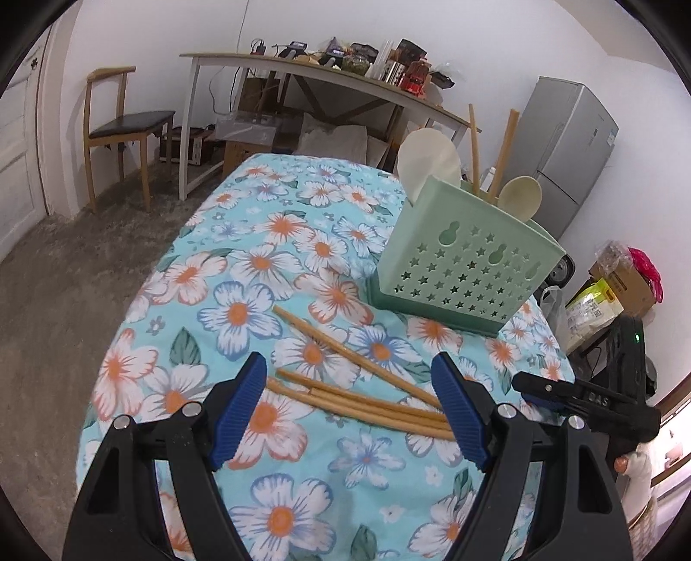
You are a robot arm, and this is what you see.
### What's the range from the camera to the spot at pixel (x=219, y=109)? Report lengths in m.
1.55 m.

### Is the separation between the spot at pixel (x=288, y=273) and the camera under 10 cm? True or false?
False.

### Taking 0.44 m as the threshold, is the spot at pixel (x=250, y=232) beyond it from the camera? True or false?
False.

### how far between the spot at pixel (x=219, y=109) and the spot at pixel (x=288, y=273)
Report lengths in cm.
215 cm.

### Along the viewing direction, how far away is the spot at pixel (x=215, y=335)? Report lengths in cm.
18 cm.

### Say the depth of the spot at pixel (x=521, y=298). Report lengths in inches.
10 in.

